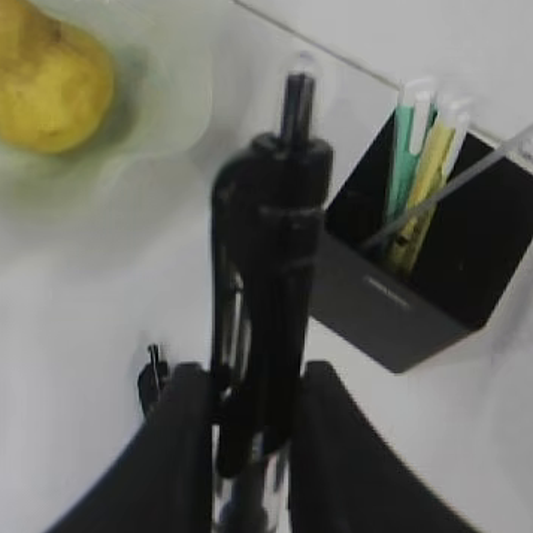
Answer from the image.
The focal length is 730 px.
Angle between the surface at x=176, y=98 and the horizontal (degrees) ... 58°
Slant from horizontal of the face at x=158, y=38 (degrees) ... 48°
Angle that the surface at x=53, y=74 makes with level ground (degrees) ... 38°
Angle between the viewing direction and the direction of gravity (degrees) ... 19°
